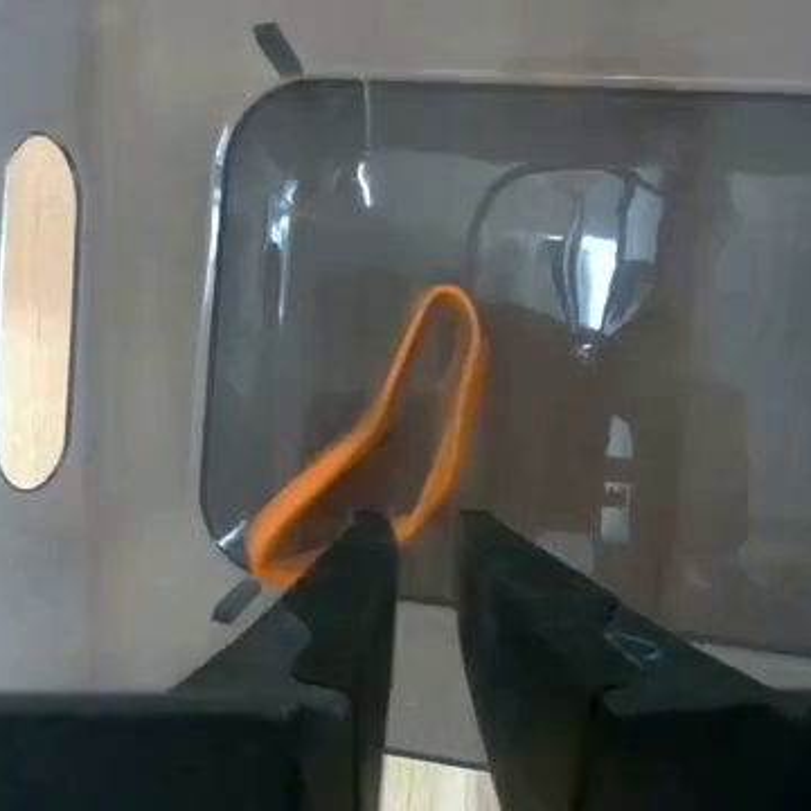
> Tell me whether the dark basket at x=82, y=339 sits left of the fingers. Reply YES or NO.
YES
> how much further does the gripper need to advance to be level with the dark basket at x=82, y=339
8.3 centimetres
